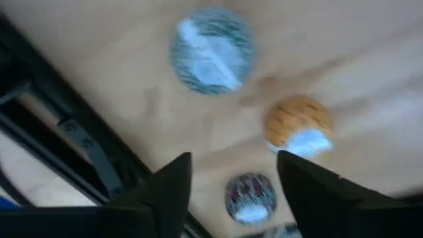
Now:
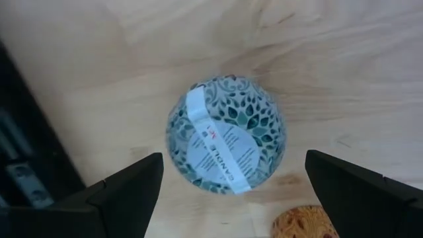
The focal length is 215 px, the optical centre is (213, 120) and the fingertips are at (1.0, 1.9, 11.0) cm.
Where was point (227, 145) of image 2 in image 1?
[217, 53]
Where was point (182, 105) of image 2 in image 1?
[177, 33]
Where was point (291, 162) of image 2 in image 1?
[264, 66]
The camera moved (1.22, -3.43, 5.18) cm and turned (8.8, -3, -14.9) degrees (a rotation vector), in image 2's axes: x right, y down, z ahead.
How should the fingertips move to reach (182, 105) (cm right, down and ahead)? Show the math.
Same point in image 1: (177, 33)
Lens distortion: small
Without the rotation = (177, 33) rotated by (-8.8, 3, 14.9) degrees = (208, 65)
Shift in y = 65 − 105 = -40 px
Pixels from centre = 65 − 120 = -55 px
Depth = (focal length × move down − pixels from centre × move ahead) ÷ shift = (215 × (-3.43) − (-55) × 5.18) ÷ (-40) = (-737.45 − (-284.9)) ÷ (-40) = -452.55 ÷ (-40) = 11.3 cm
Right of the camera = (x − centre x) × depth ÷ focal length = (182 − 213) × 11.3 ÷ 215 = -1.6 cm
Down from the camera = (y − centre y) × depth ÷ focal length = (105 − 120) × 11.3 ÷ 215 = -0.8 cm
From the fingertips = (right, down, depth) − fingertips = (-1.6, -0.8, 11.3) − (1.0, 1.9, 11.0) = (-2.6, -2.7, 0.3) cm
Between the fingers? no
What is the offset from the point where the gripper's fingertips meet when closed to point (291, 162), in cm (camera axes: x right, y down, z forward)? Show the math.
Same point in image 1: (264, 66)
Lens distortion: small
Without the rotation = (264, 66) rotated by (-8.8, 3, 14.9) degrees = (283, 115)
Shift in y = 115 − 162 = -47 px
Pixels from centre = 115 − 120 = -5 px
Depth = (focal length × move down − pixels from centre × move ahead) ÷ shift = (215 × (-3.43) − (-5) × 5.18) ÷ (-47) = (-737.45 − (-25.9)) ÷ (-47) = -711.55 ÷ (-47) = 15.1 cm
Right of the camera = (x − centre x) × depth ÷ focal length = (291 − 213) × 15.1 ÷ 215 = 5.5 cm
Down from the camera = (y − centre y) × depth ÷ focal length = (162 − 120) × 15.1 ÷ 215 = 2.9 cm
From the fingertips = (right, down, depth) − fingertips = (5.5, 2.9, 15.1) − (1.0, 1.9, 11.0) = (4.5, 1.0, 4.1) cm
Between the fingers? no
